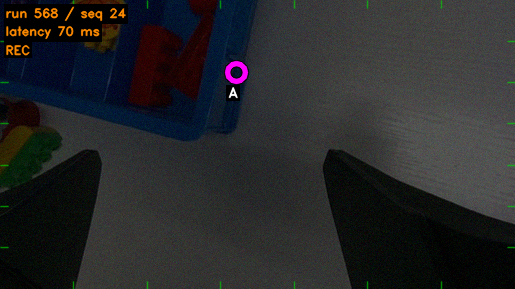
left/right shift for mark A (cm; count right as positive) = +1.8
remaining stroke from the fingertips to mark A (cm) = 13.0
